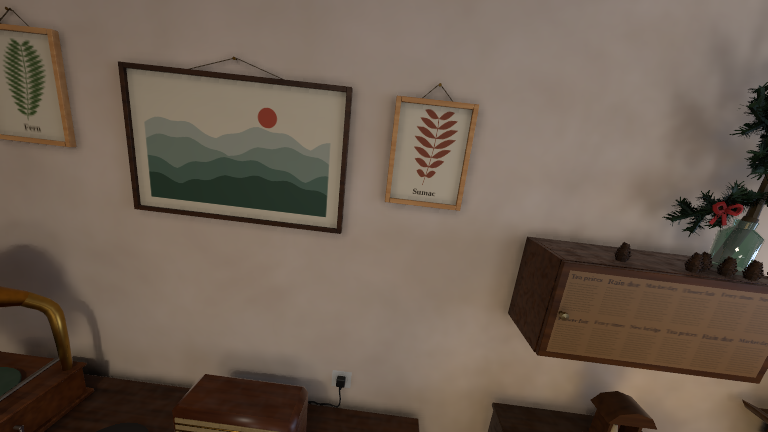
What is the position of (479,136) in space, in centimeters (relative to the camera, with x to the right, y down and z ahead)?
(30.2, -25.2, 86.6)

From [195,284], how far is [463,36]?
4.127ft

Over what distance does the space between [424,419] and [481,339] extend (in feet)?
1.454

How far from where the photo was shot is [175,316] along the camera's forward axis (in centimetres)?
108.1

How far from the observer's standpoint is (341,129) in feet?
2.862

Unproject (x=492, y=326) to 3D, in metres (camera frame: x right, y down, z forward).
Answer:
(0.406, 0.414, 1.024)

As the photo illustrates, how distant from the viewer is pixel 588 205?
0.901 m

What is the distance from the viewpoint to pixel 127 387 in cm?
110.6

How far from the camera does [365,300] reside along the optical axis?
102.4cm

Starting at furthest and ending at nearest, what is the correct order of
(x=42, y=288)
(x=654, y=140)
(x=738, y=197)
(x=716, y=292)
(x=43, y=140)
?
(x=42, y=288) → (x=43, y=140) → (x=654, y=140) → (x=716, y=292) → (x=738, y=197)

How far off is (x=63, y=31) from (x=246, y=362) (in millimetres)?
1279

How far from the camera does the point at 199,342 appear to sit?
1105 mm

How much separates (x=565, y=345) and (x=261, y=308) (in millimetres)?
1028

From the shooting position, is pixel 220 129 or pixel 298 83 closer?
pixel 298 83

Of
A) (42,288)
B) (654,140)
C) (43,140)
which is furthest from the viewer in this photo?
(42,288)

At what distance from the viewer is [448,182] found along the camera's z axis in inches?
35.28

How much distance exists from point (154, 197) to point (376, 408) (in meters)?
1.176

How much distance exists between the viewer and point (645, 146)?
0.850 metres

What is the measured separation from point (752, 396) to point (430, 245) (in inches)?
54.09

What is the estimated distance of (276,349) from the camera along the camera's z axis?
1095mm

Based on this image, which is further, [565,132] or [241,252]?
[241,252]

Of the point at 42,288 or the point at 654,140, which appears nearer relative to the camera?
the point at 654,140

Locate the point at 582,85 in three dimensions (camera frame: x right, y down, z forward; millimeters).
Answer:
(593, -390, 818)
